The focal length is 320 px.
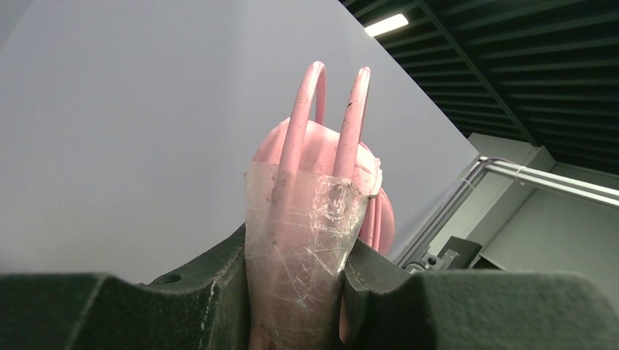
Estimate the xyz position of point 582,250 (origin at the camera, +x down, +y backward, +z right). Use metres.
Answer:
(0.546, -2.364, 2.042)

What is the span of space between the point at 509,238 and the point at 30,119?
3.257 m

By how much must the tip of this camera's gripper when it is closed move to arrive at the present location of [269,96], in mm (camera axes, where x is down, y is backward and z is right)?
(-206, -571, -91)

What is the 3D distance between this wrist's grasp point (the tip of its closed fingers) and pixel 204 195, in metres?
0.660

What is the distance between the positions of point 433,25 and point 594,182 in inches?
71.85

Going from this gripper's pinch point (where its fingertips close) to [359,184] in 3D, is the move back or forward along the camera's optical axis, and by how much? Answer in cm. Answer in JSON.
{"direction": "back", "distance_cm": 4.9}

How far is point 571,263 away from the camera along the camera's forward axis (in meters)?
2.370

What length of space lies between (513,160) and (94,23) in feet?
10.559

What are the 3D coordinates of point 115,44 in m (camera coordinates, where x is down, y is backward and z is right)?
(-0.272, -0.631, -0.398)

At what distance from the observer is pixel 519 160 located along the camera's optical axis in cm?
283.5

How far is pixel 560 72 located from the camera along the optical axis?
6.507 feet

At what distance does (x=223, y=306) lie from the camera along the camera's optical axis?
0.074m

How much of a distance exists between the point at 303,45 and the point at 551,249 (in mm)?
2792

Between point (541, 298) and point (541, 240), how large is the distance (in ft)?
10.559

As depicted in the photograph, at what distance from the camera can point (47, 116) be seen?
0.644 metres

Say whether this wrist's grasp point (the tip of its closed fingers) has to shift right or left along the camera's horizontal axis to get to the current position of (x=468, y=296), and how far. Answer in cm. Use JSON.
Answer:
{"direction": "right", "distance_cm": 2.4}

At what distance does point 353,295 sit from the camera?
6.6 centimetres

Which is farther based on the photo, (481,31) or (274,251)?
(481,31)

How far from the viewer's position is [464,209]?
9.704ft

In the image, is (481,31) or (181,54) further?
(481,31)

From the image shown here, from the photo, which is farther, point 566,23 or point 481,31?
point 481,31

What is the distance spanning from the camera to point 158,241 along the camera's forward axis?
0.766 metres

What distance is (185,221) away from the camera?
30.18 inches

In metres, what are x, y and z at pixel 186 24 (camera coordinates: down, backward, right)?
(-0.318, -0.646, -0.260)

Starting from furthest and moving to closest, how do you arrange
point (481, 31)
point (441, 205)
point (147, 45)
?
point (481, 31) → point (441, 205) → point (147, 45)

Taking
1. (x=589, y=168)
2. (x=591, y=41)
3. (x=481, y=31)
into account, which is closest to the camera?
(x=591, y=41)

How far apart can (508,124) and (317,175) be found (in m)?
3.308
